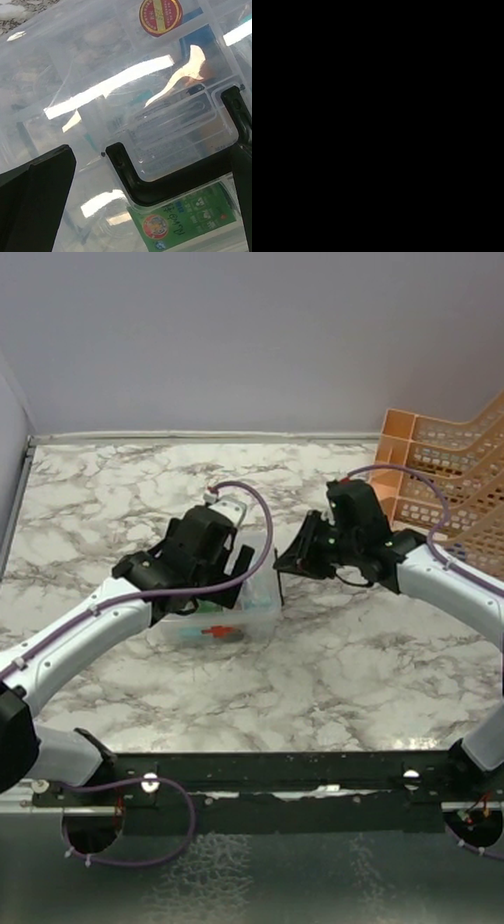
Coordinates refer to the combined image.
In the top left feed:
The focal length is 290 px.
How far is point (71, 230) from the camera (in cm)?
17.4
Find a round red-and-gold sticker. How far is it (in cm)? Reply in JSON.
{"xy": [161, 12], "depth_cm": 15.5}
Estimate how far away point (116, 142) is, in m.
0.16
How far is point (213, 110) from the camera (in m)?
0.15
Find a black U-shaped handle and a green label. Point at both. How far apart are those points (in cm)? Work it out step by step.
Black U-shaped handle: at (171, 188), depth ~ 15.8 cm
Green label: at (182, 219), depth ~ 16.5 cm
Gap across the image ~ 2.1 cm
Depth gap = 16.5 - 15.8 = 0.7 cm
Distance = sqrt(gap across the image**2 + depth gap**2) = sqrt(2.1**2 + 0.7**2) = 2.2 cm
